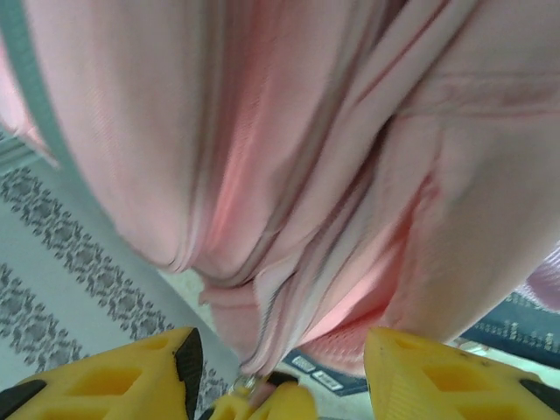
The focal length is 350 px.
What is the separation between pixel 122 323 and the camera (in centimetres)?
63.4

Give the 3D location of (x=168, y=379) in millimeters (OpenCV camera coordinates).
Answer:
(-23, 34, 70)

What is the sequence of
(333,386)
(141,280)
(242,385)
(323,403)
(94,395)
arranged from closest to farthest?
(94,395)
(242,385)
(333,386)
(323,403)
(141,280)

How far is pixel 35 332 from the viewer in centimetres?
57.3

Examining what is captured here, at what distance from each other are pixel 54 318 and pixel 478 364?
69.6 centimetres

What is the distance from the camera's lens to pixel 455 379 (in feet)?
0.23

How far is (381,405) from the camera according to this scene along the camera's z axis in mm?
80

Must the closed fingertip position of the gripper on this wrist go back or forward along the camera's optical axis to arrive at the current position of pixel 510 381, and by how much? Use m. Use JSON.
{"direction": "back", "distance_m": 0.030}

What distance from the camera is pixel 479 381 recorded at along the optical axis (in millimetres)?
65

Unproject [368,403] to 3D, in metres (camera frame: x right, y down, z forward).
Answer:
(0.109, 0.233, 0.419)

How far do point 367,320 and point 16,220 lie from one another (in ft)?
2.39

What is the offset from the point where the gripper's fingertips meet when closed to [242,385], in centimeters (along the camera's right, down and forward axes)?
(-1.6, 3.6, 4.8)

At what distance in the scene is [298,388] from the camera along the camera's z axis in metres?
0.14

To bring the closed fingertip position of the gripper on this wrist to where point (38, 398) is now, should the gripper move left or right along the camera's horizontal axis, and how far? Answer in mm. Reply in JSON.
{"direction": "left", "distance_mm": 43}

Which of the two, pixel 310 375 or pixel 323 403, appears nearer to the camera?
pixel 310 375

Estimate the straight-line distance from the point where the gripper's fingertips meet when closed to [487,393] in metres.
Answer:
0.05

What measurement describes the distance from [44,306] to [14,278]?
0.07 meters

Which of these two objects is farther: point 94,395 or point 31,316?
point 31,316

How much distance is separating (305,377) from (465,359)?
1.420 feet

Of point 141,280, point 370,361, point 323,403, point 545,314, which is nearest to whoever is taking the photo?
point 370,361

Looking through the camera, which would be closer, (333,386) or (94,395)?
(94,395)

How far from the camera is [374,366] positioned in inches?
3.32

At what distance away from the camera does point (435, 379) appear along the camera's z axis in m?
0.07

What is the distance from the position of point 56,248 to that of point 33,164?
0.18 m

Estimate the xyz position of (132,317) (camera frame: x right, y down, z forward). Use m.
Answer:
(-0.278, 0.195, 0.645)

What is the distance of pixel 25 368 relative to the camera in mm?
549

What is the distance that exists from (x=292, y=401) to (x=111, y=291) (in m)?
0.61
